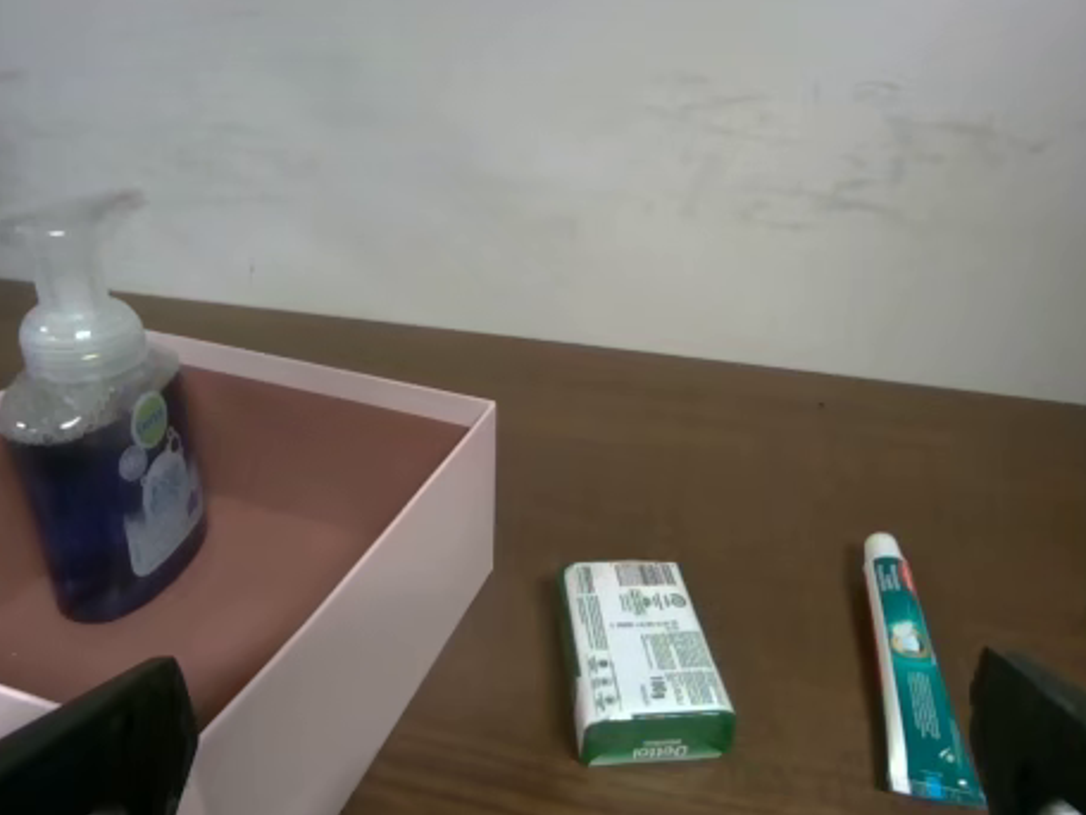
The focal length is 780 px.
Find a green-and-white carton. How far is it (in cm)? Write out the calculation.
Location: (651, 697)
Opposite edges: (573, 667), (708, 654)
Size in pixels = √((708 − 573)² + (667 − 654)²) = 136 px
Real size ≈ 5.3 cm
Distance from the camera = focal length × real size / size in pixels = 780 × 5.3 / 136 = 30.4 cm
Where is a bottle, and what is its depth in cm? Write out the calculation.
Location: (96, 430)
Opposite edges: (47, 209), (135, 609)
Size in pixels = √((135 − 47)² + (609 − 209)²) = 410 px
Real size ≈ 16.9 cm
Distance from the camera = focal length × real size / size in pixels = 780 × 16.9 / 410 = 32.2 cm
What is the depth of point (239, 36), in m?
0.565
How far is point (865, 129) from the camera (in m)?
0.533
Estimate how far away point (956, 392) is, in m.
0.608
